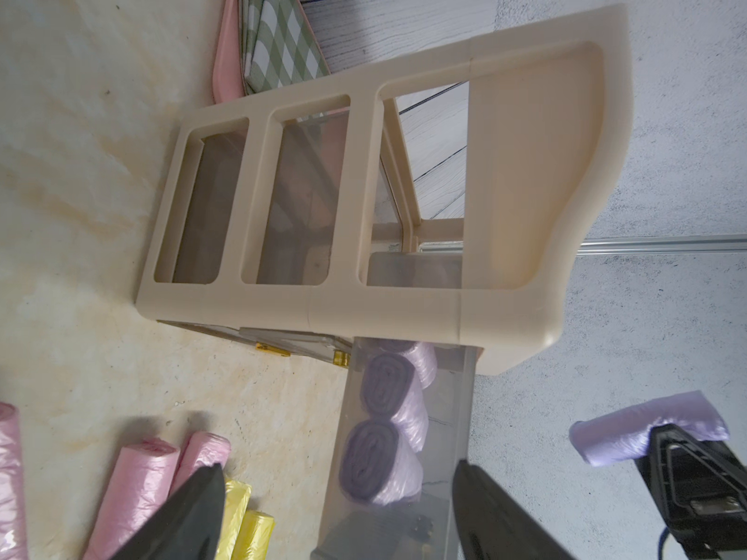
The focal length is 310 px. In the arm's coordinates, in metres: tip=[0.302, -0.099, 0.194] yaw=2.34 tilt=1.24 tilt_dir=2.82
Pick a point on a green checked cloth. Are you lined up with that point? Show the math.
Green checked cloth: pixel (283, 59)
Where the gripper would land if lowered straight down: (11, 402)
Offset right in the picture: about 0.236 m
Offset up in the picture: about 0.302 m
Picture right, in the arm's axes = (cos(yaw), sin(yaw)) = (cos(2.34), sin(2.34)) = (-0.696, 0.718)
Picture up, in the arm's axes = (-sin(yaw), cos(yaw)) = (-0.718, -0.696)
Move = offset right * picture right + offset up * picture up = 0.236 * (-0.696, 0.718) + 0.302 * (-0.718, -0.696) = (-0.381, -0.041) m
New position = tip + move = (0.302, -0.099) + (-0.381, -0.041) = (-0.079, -0.140) m
Length of the move = sqrt((-0.381)^2 + (-0.041)^2) = 0.383 m
Lined up (within 0.02 m)? 0.383 >= 0.02, so no
